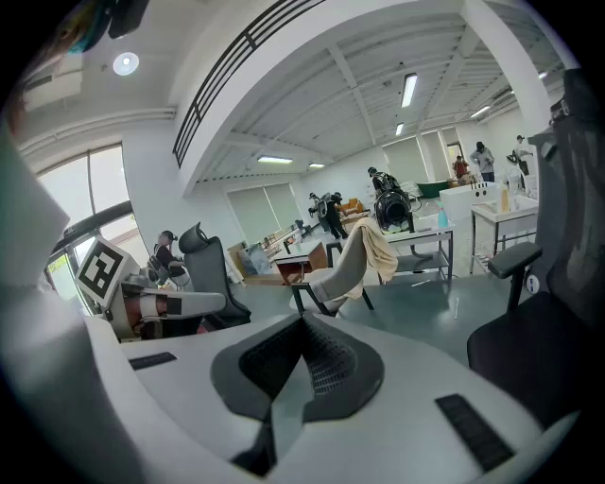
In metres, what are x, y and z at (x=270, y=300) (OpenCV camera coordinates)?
(-0.446, 0.773, 1.825)

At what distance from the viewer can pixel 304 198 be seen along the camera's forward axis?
22.454 ft

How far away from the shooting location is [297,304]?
72.7 centimetres

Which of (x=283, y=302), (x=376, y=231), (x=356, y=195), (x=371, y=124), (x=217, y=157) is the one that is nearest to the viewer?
(x=376, y=231)

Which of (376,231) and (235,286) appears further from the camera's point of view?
(235,286)

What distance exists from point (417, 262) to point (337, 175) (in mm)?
5433

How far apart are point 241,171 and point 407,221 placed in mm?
4291

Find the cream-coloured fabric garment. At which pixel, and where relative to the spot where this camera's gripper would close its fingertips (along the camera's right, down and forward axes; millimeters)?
(378,249), offset (338, -26, 484)

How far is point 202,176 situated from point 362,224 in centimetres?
391.4

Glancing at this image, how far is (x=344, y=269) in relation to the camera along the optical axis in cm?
58.4

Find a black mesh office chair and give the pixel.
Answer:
(553, 285)

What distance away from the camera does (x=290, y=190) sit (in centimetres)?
609.0

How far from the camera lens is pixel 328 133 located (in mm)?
3283

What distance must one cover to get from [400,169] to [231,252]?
666.1 cm

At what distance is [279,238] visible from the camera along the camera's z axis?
5.291m

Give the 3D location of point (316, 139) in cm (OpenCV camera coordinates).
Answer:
(34.1, -287.8, 345.7)

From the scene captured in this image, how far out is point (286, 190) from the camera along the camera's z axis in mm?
5921

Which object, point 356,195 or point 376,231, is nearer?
point 376,231

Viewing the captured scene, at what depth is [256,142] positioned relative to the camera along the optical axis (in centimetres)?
232.6
